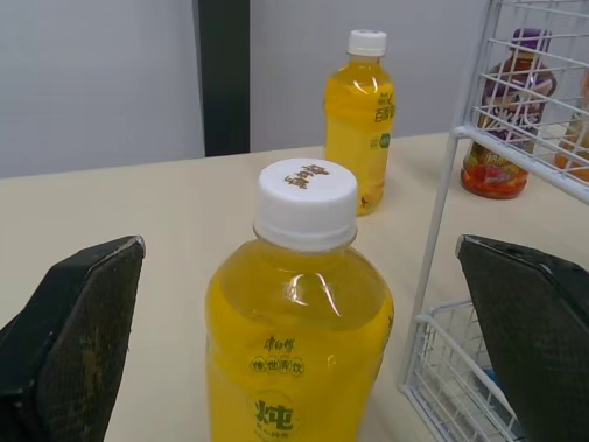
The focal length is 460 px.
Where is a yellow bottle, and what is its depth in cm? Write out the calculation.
Pixel: (297, 358)
Edges: (207, 321), (392, 321)
Size in pixels = 392 − 207 = 185 px
Real size ≈ 5.8 cm
Depth = focal length × real size / size in pixels = 460 × 5.8 / 185 = 14.4 cm
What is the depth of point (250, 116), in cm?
68.0
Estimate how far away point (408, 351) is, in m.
0.246
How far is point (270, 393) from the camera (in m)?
0.137
